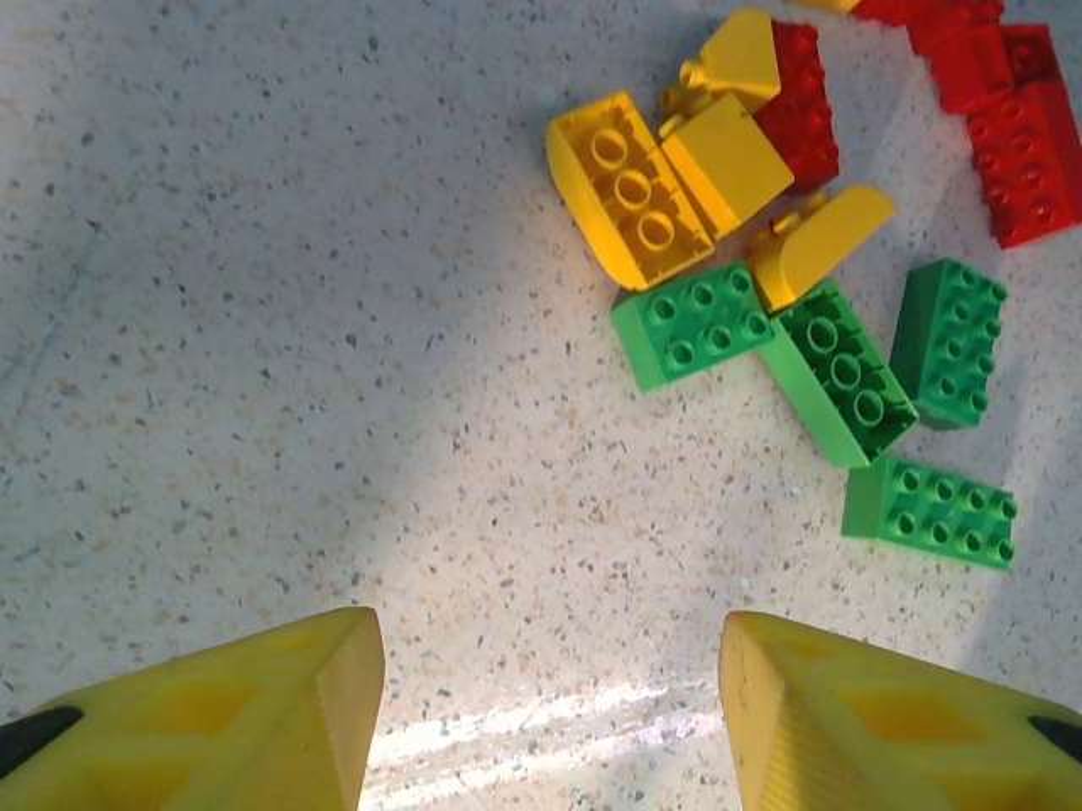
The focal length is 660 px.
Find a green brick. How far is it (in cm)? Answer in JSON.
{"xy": [824, 362], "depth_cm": 24.1}
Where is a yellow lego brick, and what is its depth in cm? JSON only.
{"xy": [617, 185], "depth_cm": 22.1}
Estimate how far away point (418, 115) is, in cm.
22.6
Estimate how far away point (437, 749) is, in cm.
20.1
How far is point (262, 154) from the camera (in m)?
0.209
